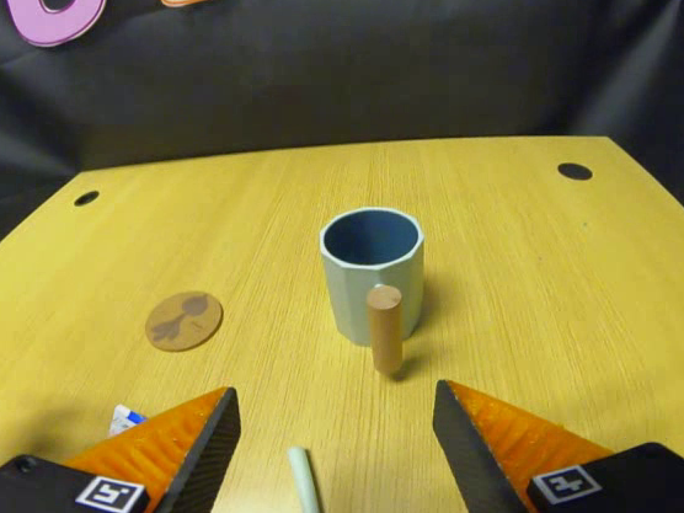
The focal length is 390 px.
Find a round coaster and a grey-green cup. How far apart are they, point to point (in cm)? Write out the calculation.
Round coaster: pixel (183, 320), depth ≈ 37.2 cm
Grey-green cup: pixel (373, 274), depth ≈ 27.1 cm
Difference across the image ≈ 19.3 cm
Depth difference = 37.2 − 27.1 = 10.1 cm
Straight-line distance = √(difference across the image² + depth difference²) = √(19.3² + 10.1²) = 21.8 cm
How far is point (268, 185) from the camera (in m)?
0.627
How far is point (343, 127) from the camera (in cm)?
69.6
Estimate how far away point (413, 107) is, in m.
0.663
